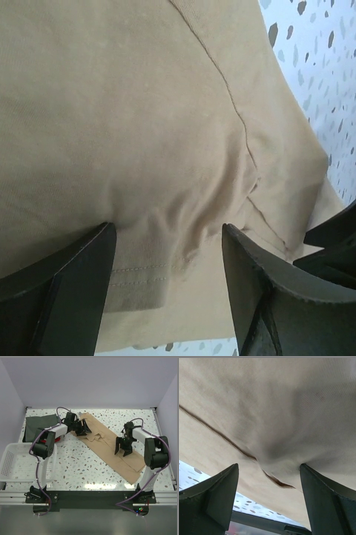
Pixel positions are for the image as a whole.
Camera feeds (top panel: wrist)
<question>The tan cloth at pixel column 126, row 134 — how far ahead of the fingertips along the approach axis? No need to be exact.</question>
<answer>3 cm</answer>
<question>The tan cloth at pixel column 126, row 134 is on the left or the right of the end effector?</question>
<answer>left</answer>
